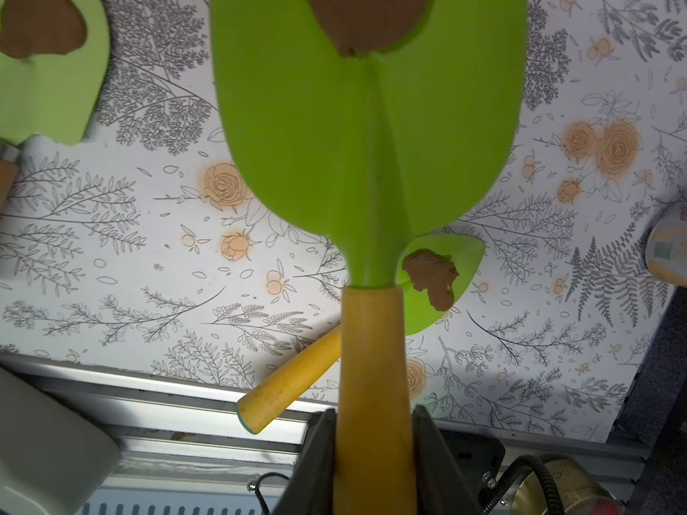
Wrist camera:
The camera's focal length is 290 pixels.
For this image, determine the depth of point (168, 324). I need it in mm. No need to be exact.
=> 219
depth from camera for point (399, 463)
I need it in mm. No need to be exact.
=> 64
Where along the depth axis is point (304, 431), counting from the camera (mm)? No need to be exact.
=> 248
